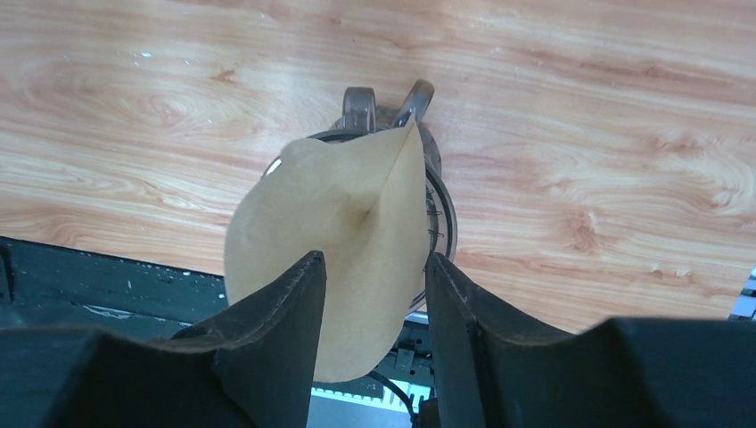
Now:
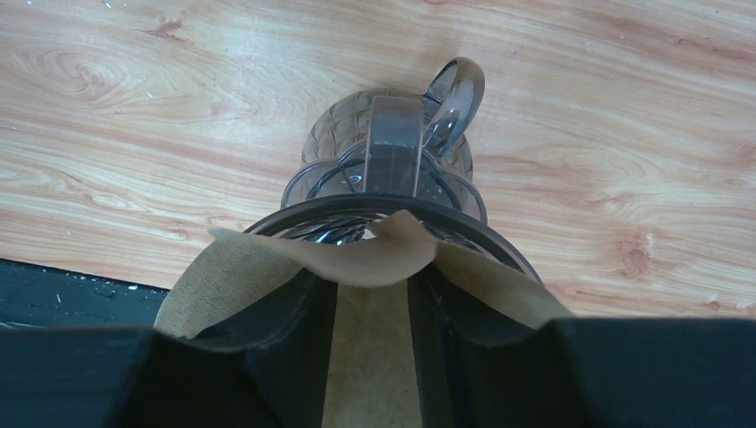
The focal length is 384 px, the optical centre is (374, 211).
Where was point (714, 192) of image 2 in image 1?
[635, 175]
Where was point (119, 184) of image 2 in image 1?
[182, 188]
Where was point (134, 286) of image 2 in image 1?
[187, 272]
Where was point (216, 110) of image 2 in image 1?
[255, 129]
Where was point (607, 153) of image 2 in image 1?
[545, 148]
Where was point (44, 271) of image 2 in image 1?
[121, 261]
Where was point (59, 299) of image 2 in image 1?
[129, 285]
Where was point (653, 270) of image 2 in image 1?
[600, 244]
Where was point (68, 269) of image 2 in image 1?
[139, 259]
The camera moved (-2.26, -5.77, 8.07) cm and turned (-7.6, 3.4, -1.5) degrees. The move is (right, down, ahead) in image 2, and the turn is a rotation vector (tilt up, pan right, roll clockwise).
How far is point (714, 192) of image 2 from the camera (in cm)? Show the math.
In image 1: (635, 175)
Lens distortion: small
With the camera's turn undone = (635, 175) rotated by (7.6, -3.4, 1.5) degrees = (609, 132)
Parallax in x = 609 - 714 = -105 px
Pixels from centre = 609 - 374 = 235 px
Depth = (focal length · move right - pixels from centre · move ahead) / parallax = (384 · (-2.26) - 235 · 8.07) / (-105) = (-867.84 - 1896.45) / (-105) = -2764.29 / (-105) = 26.3 cm
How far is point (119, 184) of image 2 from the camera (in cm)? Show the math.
In image 1: (182, 188)
Lens distortion: small
With the camera's turn undone = (182, 188) rotated by (7.6, -3.4, 1.5) degrees = (150, 129)
Parallax in y = 129 - 184 = -55 px
Pixels from centre = 129 - 211 = -82 px
Depth = (focal length · move down - pixels from centre · move ahead) / parallax = (384 · (-5.77) - (-82) · 8.07) / (-55) = (-2215.68 - (-661.74)) / (-55) = -1553.94 / (-55) = 28.3 cm
